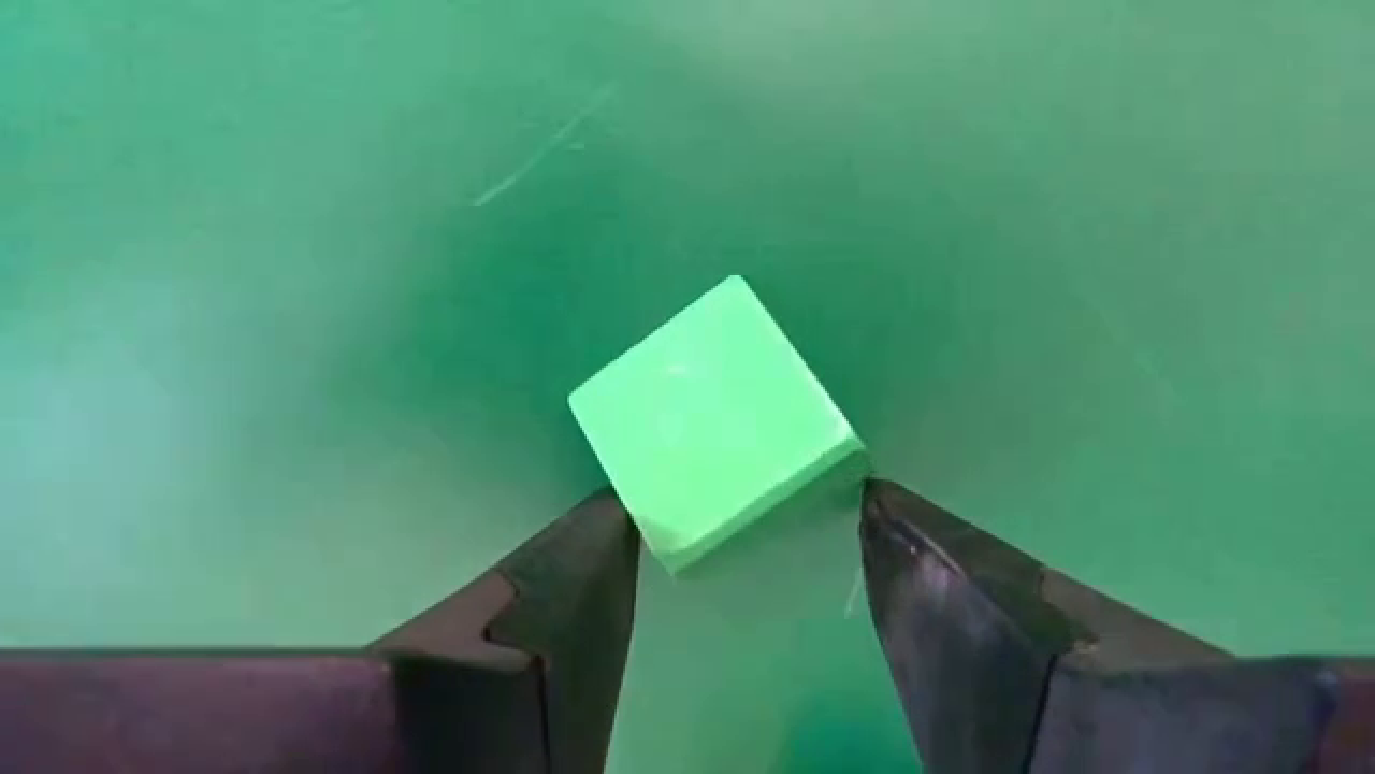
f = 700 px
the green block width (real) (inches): 1.2
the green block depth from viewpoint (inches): 3.6
